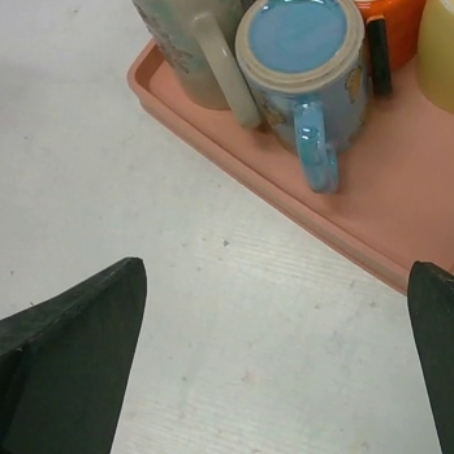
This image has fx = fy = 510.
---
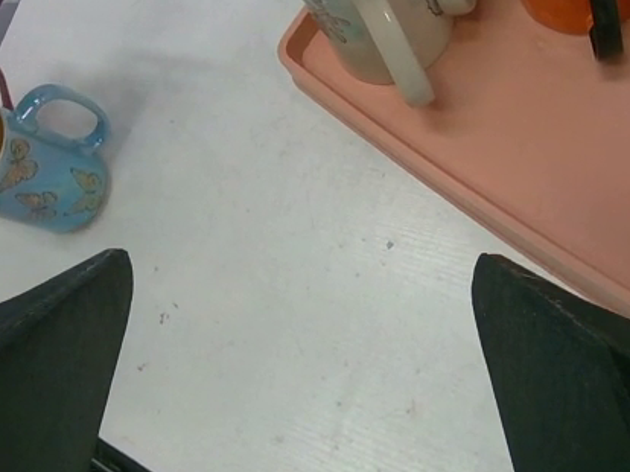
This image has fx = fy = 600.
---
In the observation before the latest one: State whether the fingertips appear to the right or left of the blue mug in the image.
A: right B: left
B
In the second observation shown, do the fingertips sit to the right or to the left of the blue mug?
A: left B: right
B
